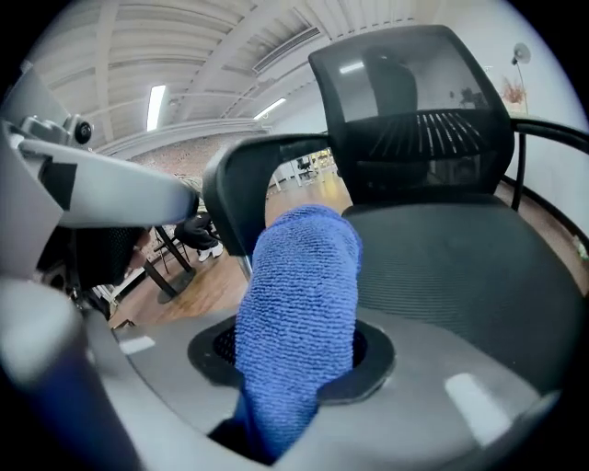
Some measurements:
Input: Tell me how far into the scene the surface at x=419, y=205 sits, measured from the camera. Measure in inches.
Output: 10.1
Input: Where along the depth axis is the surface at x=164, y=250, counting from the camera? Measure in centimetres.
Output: 219.9
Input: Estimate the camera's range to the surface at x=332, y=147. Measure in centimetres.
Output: 29.5
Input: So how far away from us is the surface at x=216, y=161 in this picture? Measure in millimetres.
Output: 79
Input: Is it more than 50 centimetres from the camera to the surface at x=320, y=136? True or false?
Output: false
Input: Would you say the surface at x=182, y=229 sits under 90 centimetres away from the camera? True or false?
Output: false
